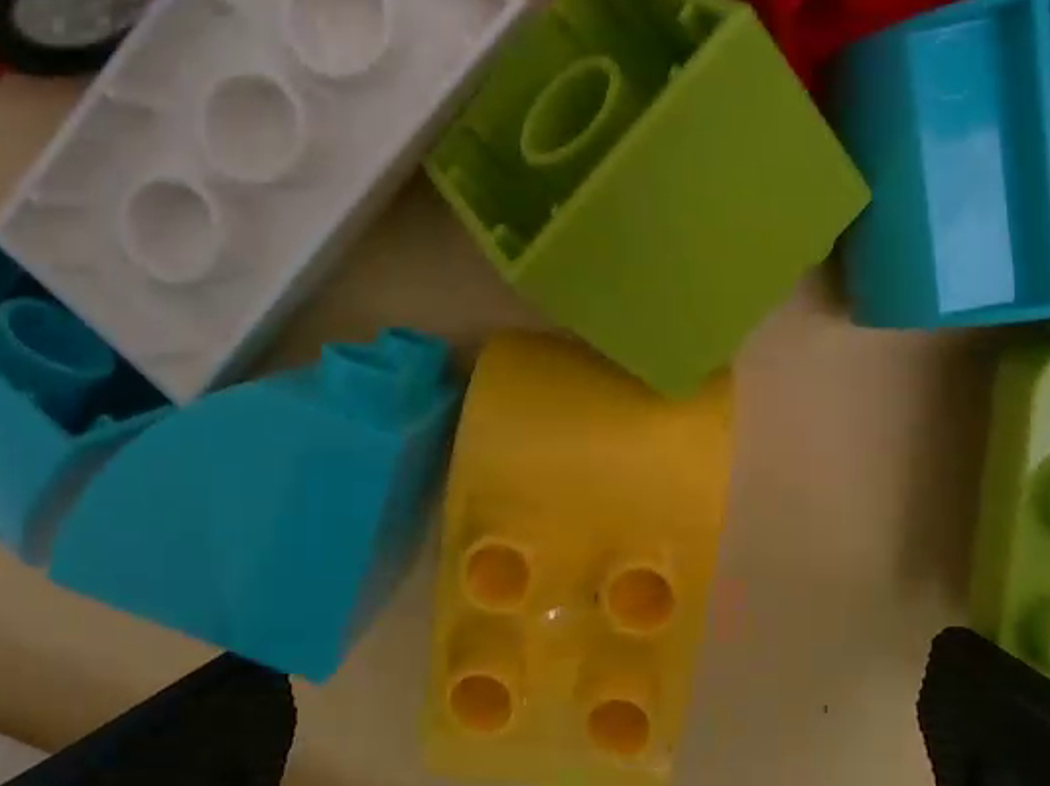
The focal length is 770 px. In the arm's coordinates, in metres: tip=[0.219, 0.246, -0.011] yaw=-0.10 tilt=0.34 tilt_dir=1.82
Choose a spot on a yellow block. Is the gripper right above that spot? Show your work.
Yellow block: at (576, 548)
Where the gripper would land: (609, 676)
Error right in the image ≈ -0.004 m
Error up in the image ≈ 0.018 m
Image right, in the arm's axes = (cos(yaw), sin(yaw)) = (cos(-0.10), sin(-0.10)) = (0.995, -0.100)
Image up, in the arm's axes = (-sin(yaw), cos(yaw)) = (0.100, 0.995)
Move = error right · image right + error up · image up = -0.004 · (0.995, -0.100) + 0.018 · (0.100, 0.995) = (-0.002, 0.018) m
Goal = tip + move = (0.219, 0.246) + (-0.002, 0.018) = (0.217, 0.264) m
Distance to move = √((-0.002)² + 0.018²) = 0.018 m
Lined up (within 0.02 m)? 0.018 < 0.02, so yes
